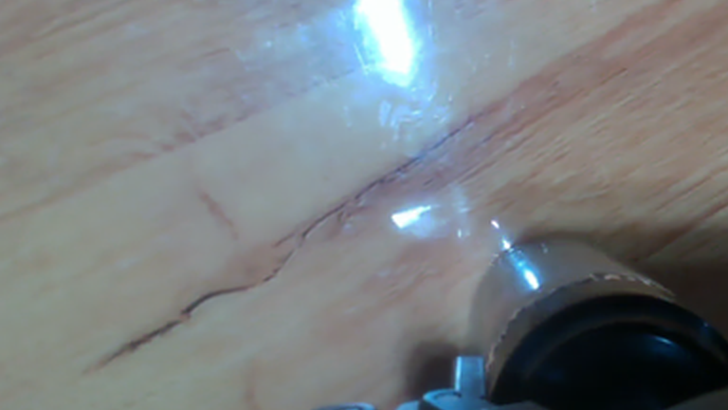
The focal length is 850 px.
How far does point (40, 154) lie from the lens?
1.051 ft

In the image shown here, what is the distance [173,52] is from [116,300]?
91 mm

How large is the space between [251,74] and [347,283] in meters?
0.082

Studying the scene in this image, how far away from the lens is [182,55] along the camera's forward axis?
31.3 cm

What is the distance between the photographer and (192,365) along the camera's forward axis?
32.2cm

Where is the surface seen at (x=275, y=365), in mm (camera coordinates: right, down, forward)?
(-31, 58, 319)

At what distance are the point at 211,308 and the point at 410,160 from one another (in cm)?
8.9

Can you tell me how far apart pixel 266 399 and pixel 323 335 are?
3.1 centimetres

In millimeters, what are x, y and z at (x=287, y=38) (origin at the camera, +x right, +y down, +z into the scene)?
(-27, -59, 309)

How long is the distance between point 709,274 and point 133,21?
0.226 metres

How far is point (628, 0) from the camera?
0.976 ft

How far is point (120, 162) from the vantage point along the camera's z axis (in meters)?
0.318

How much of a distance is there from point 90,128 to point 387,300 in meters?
0.122

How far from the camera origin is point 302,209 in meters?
0.314

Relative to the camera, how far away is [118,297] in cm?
32.2

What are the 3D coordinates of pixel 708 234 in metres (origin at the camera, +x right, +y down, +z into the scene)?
(0.125, 0.011, 0.302)

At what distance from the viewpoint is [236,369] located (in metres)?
0.321

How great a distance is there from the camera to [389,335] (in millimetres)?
315
